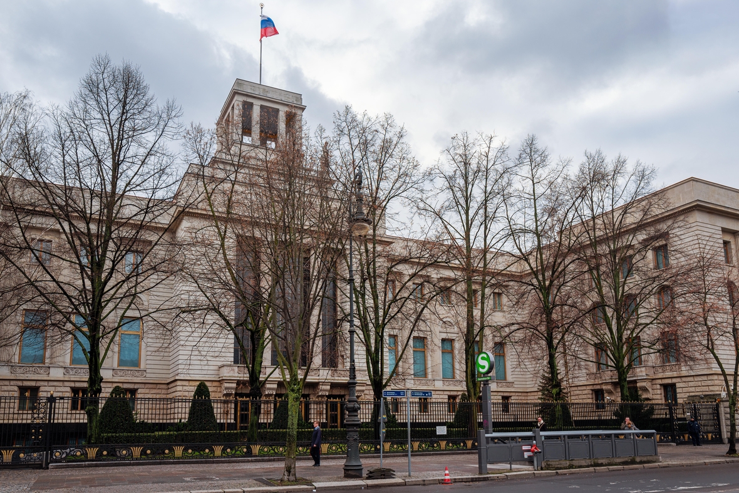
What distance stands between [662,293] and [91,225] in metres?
35.1

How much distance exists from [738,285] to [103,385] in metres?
37.4

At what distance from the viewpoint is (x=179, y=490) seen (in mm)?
14953

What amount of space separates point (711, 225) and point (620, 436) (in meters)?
23.6

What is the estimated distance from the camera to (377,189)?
29.0 meters

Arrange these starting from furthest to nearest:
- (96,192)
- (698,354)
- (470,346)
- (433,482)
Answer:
1. (698,354)
2. (470,346)
3. (96,192)
4. (433,482)

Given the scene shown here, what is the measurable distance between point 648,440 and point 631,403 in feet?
33.4

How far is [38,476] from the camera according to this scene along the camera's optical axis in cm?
1794

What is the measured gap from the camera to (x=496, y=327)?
31203mm

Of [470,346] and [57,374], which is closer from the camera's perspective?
[470,346]

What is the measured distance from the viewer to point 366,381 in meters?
41.7

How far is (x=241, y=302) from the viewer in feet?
71.0

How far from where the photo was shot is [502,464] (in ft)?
73.7

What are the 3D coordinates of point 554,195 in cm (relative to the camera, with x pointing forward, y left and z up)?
(3256, -975, 267)

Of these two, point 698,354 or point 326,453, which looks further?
point 698,354

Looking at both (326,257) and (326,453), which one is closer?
(326,257)

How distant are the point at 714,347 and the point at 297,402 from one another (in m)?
31.0

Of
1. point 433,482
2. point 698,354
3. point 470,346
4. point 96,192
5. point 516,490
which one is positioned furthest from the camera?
point 698,354

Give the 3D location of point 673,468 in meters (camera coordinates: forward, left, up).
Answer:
(21.11, -10.38, -7.59)

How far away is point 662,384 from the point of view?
40469 millimetres

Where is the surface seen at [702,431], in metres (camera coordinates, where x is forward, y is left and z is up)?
(33.88, -18.24, -10.12)

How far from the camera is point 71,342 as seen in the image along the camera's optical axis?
39.5m

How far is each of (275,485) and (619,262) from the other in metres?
25.4
